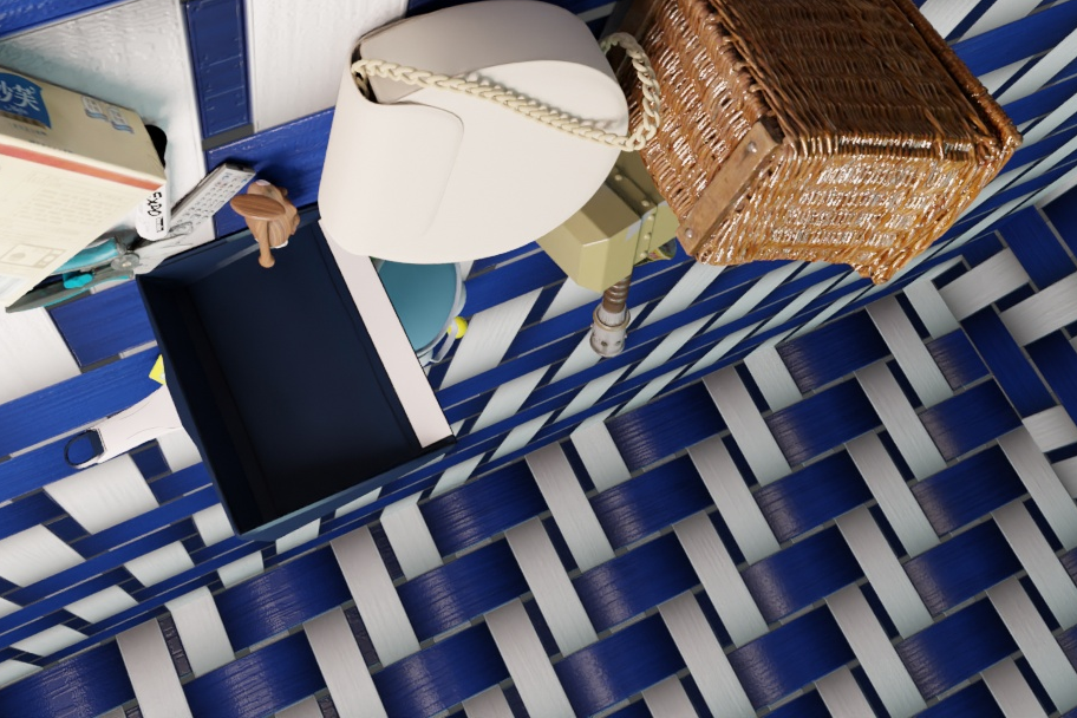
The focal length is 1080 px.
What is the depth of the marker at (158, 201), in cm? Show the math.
Edge pixels: (158, 126), (148, 240)
Real size across the line of sight: about 7.7 cm
Size in the image = sqrt((158 - 148)^2 + (240 - 126)^2) = 114 px
Distance from the camera = focal length * real size / size in the image = 1080 * 7.7 / 114 = 72.9 cm
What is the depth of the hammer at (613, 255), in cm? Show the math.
Edge pixels: (636, 153), (600, 357)
Real size across the line of sight: about 21.2 cm
Size in the image = sqrt((636 - 600)^2 + (357 - 153)^2) = 207 px
Distance from the camera = focal length * real size / size in the image = 1080 * 21.2 / 207 = 110.6 cm
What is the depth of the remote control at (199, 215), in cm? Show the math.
Edge pixels: (247, 164), (141, 274)
Real size across the line of sight: about 11.5 cm
Size in the image = sqrt((247 - 141)^2 + (274 - 164)^2) = 153 px
Distance from the camera = focal length * real size / size in the image = 1080 * 11.5 / 153 = 81.2 cm
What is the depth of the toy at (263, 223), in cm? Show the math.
Edge pixels: (239, 194), (274, 265)
Real size across the line of sight: about 6.0 cm
Size in the image = sqrt((274 - 239)^2 + (265 - 194)^2) = 79 px
Distance from the camera = focal length * real size / size in the image = 1080 * 6.0 / 79 = 82.0 cm
